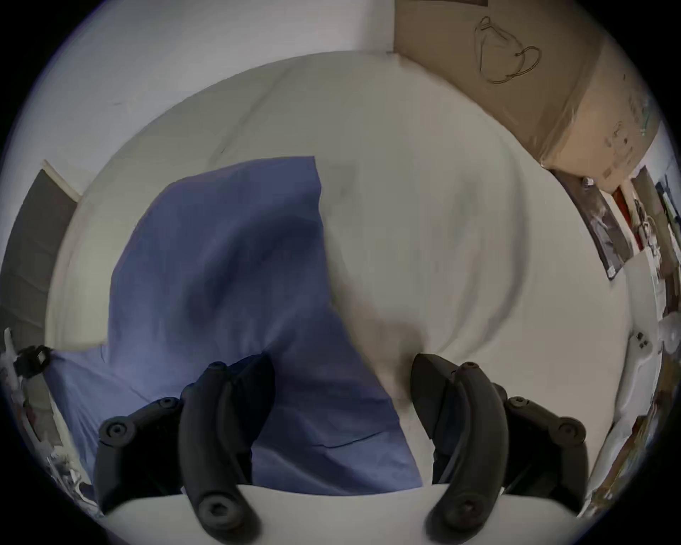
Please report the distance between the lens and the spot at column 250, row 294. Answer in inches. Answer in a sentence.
The camera is separated from the spot at column 250, row 294 by 4 in.
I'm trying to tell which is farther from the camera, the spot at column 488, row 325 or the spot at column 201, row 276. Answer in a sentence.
Between the spot at column 488, row 325 and the spot at column 201, row 276, the more distant from the lens is the spot at column 201, row 276.
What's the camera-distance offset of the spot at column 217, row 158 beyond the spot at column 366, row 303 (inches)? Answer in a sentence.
With the spot at column 366, row 303 set to zero depth, the spot at column 217, row 158 sits at 2 in.
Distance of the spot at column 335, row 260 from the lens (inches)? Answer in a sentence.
From where the picture was taken, the spot at column 335, row 260 is about 4 in away.
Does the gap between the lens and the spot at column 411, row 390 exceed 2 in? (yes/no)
Yes.
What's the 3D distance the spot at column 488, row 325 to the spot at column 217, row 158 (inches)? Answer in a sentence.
The direct distance between the spot at column 488, row 325 and the spot at column 217, row 158 works out to 10 in.
